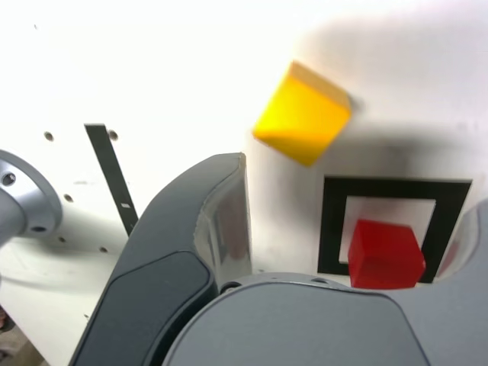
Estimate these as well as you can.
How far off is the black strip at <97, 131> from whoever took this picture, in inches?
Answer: The camera is 9.5 in from the black strip at <97, 131>.
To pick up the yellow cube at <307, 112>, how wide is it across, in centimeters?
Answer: I'd say 4.0 cm.
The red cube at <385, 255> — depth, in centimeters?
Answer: Roughly 20.2 cm from the viewpoint.
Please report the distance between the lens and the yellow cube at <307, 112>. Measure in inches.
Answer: I'd say 6.2 in.
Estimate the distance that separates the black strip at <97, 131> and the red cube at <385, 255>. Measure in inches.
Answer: The distance is about 9.4 in.
